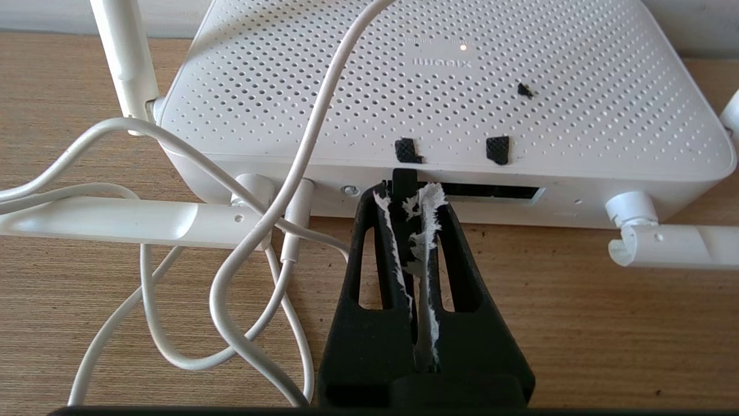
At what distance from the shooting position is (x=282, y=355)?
0.121 m

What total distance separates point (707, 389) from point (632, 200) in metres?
0.063

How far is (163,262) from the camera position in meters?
0.131

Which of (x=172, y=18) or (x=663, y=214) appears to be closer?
(x=663, y=214)

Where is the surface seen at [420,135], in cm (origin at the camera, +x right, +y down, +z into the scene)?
(1.6, -2.6, 12.8)

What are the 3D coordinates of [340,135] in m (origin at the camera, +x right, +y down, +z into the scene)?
(-0.011, -0.026, 0.127)

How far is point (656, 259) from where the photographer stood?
0.121 meters

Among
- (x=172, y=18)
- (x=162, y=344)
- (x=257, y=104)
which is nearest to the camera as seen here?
(x=162, y=344)

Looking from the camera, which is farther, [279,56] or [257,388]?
[279,56]

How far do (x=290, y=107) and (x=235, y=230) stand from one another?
0.047 m

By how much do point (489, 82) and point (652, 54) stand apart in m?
0.070

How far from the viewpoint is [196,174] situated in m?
0.129

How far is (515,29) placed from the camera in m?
0.151

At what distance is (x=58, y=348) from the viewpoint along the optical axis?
120 mm

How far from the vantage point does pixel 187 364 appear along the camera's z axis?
10.9cm

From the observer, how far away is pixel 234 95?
135 millimetres

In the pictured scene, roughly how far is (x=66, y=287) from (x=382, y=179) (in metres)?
0.118
